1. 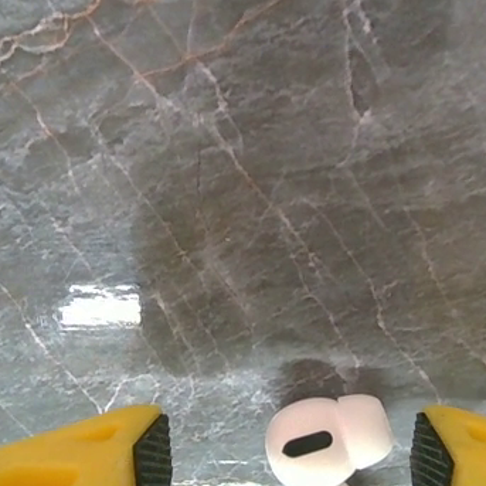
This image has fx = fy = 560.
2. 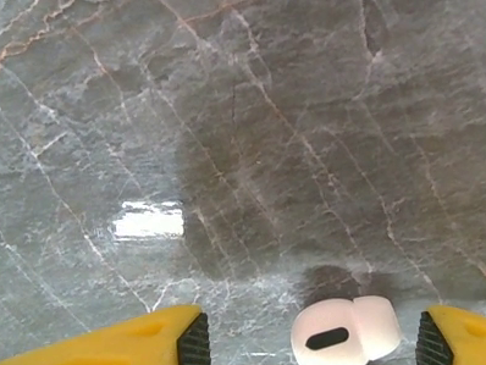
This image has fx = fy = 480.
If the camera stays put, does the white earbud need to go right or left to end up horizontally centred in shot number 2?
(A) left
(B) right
A
